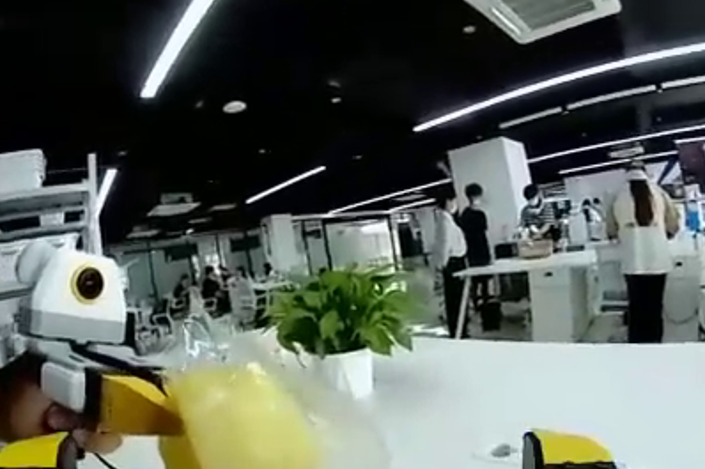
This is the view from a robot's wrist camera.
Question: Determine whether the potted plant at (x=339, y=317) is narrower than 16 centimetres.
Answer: no

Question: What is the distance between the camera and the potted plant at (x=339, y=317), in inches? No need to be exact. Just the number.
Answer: 33

